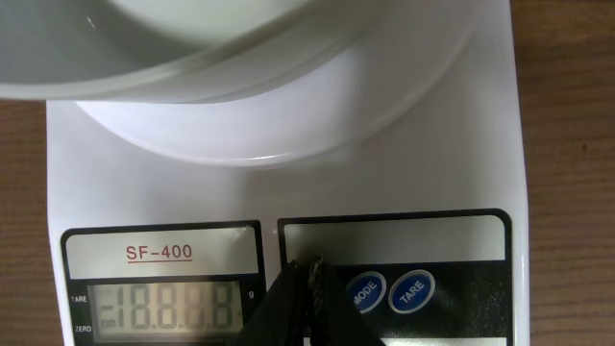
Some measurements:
Input: From this vantage point, how far off is the display at (158, 308) (centimeters)? Round it. Say it as you would aloud.
Output: Ten centimetres
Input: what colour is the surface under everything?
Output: brown
Input: Could you estimate how far the spot at pixel (422, 132) is from the camera (centimeters)? Round it. Say it as you would aloud.
Output: Nine centimetres
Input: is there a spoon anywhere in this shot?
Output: No, there's no spoon in view.
Input: So how far away from us is the spot at pixel (74, 221) in this picture (centimeters)? Round it. Say it as you would aloud.
Output: Ten centimetres
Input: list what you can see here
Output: digital scale, pale bowl-like container, brown wood-look surface, dark gripper tip
